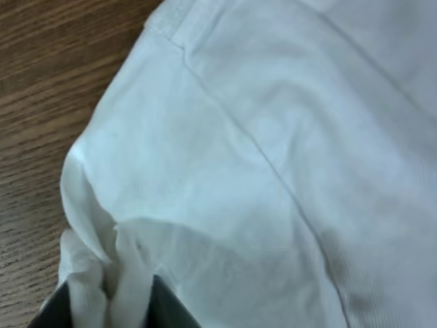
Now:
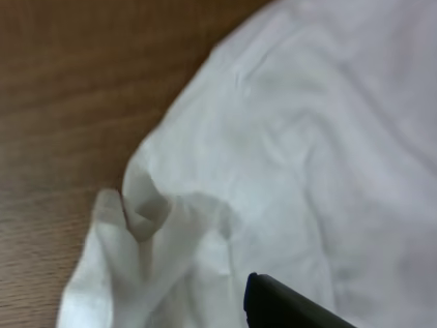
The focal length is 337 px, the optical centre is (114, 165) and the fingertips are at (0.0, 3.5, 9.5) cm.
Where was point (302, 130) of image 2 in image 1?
[281, 113]
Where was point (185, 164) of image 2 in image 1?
[126, 175]
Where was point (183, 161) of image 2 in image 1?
[124, 174]
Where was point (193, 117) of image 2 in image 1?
[131, 111]
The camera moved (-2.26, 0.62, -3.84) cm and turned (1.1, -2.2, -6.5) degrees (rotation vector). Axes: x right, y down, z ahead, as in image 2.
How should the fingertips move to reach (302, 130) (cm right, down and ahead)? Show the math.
In image 1: (281, 113)
Lens distortion: small
With the camera's turn undone = (281, 113) rotated by (-1.1, 2.2, 6.5) degrees = (302, 139)
Parallax in y = 139 - 130 = 9 px, too small to triangulate
Depth by eye ≈ 13.4 cm
Right of the camera = (x - centre x) * depth / focal length = (302 - 114) * 13.4 / 337 = 7.5 cm
Down from the camera = (y - centre y) * depth / focal length = (130 - 165) * 13.4 / 337 = -1.4 cm
From the fingertips = (right, down, depth) - fingertips = (7.5, -1.4, 13.4) - (0.0, 3.5, 9.5) = (7.5, -4.9, 3.9) cm
Between the fingers? no
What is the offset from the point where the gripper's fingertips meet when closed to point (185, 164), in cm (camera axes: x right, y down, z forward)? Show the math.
In image 1: (126, 175)
Lens distortion: small
With the camera's turn undone = (126, 175) rotated by (-1.1, 2.2, 6.5) degrees = (137, 184)
Parallax in x = 137 - 185 = -48 px
Pixels from centre = 137 - 114 = 23 px
Depth = (focal length * move right - pixels from centre * move ahead) / parallax = (337 * (-2.26) - 23 * (-3.84)) / (-48) = (-761.62 - (-88.32)) / (-48) = -673.3 / (-48) = 14.0 cm
Right of the camera = (x - centre x) * depth / focal length = (185 - 114) * 14.0 / 337 = 2.9 cm
Down from the camera = (y - centre y) * depth / focal length = (164 - 165) * 14.0 / 337 = 0.0 cm
From the fingertips = (right, down, depth) - fingertips = (2.9, 0.0, 14.0) - (0.0, 3.5, 9.5) = (2.9, -3.5, 4.5) cm
Between the fingers? no
